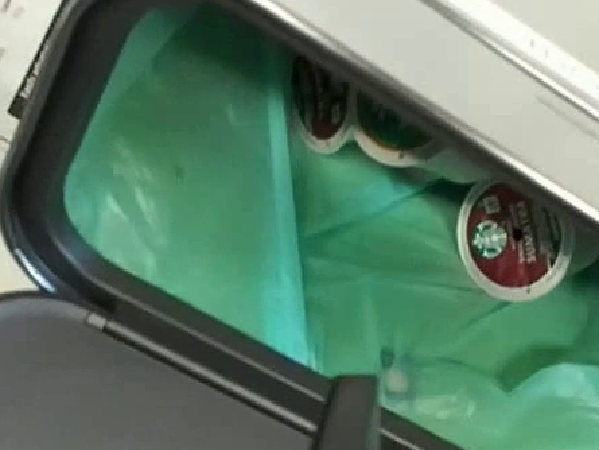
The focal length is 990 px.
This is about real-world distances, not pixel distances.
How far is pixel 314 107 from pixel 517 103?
0.134 meters

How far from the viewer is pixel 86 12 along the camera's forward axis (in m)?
0.238

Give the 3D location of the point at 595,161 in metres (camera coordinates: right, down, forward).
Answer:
(0.076, -0.017, 0.248)

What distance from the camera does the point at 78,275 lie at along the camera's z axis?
0.289 meters

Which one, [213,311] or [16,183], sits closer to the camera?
[16,183]

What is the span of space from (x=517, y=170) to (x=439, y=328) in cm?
13.0

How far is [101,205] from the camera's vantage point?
0.975 feet

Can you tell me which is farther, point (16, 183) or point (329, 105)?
point (329, 105)

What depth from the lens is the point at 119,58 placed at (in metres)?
0.246

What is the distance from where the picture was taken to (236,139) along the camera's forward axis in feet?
1.099

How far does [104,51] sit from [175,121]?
0.079 m

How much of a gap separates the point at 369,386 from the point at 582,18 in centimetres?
19.5

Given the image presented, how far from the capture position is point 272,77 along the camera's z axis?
1.161 feet

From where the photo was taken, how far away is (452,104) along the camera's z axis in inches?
9.21

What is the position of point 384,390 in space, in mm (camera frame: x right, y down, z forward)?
(28, 54, 323)

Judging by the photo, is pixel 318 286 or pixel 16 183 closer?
pixel 16 183

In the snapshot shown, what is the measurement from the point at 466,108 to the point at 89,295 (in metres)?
0.123

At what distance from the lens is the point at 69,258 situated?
28.7 centimetres

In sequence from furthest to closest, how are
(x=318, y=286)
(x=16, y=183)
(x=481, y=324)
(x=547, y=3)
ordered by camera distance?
(x=481, y=324)
(x=318, y=286)
(x=547, y=3)
(x=16, y=183)

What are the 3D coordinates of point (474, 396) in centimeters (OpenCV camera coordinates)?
(5.9, 5.8, 32.9)

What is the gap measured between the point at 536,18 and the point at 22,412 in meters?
0.184

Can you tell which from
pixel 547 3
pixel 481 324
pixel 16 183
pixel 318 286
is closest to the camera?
pixel 16 183

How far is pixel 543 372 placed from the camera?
34.4 centimetres
